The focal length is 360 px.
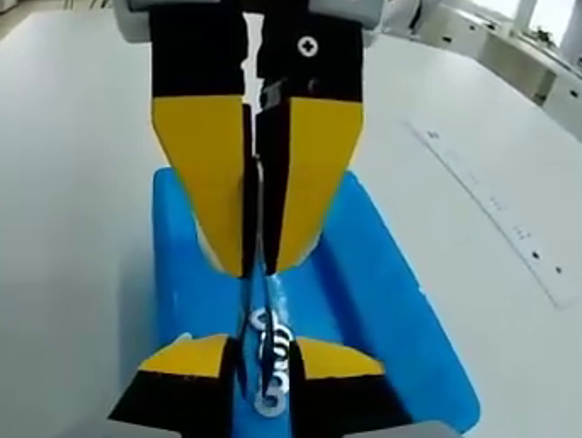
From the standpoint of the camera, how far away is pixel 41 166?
230mm

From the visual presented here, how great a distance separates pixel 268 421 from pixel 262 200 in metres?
0.12

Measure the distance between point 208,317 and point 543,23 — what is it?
644.4cm

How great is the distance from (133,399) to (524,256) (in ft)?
1.11

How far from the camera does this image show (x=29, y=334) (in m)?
0.14

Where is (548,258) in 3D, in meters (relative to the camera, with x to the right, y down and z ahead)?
(0.262, 0.048, 0.296)

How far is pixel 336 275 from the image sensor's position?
8.81 inches

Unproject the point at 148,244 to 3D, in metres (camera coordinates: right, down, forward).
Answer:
(-0.088, 0.017, 0.211)

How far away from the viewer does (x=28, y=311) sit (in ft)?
0.50

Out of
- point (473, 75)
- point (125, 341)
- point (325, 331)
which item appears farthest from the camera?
point (473, 75)

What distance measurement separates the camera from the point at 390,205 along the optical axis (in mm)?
298

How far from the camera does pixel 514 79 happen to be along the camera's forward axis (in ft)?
8.29

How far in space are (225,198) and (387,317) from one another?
0.432 ft

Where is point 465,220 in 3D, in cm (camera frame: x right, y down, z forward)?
(16.2, 0.5, 30.8)

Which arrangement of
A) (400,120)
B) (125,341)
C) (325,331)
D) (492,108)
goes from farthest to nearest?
1. (492,108)
2. (400,120)
3. (325,331)
4. (125,341)

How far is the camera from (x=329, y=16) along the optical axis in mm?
80

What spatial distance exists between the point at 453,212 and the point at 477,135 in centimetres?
22.7

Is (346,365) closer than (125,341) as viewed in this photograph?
Yes

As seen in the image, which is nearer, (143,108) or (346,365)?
(346,365)

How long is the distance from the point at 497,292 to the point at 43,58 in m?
0.57

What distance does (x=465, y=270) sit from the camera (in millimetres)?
261

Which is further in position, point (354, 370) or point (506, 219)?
point (506, 219)

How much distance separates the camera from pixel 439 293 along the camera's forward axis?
237mm
